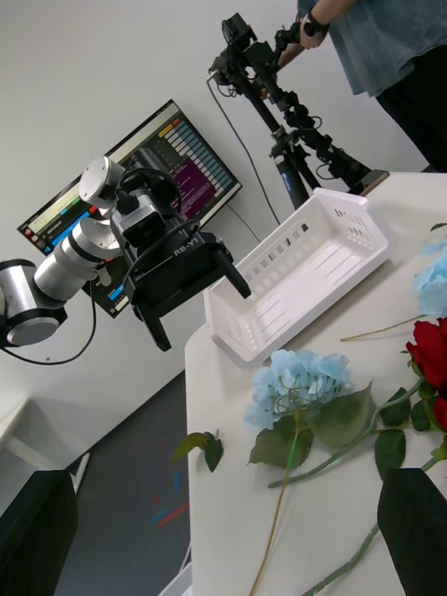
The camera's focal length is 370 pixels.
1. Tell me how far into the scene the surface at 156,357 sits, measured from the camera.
281.1cm.
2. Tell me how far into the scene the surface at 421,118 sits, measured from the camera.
127.7cm.
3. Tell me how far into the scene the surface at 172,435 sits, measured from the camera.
233.2cm.
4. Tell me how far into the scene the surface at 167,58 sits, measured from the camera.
212.5cm.
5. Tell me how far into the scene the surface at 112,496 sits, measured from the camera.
232.3cm.
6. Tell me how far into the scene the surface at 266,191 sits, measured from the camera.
244.0cm.
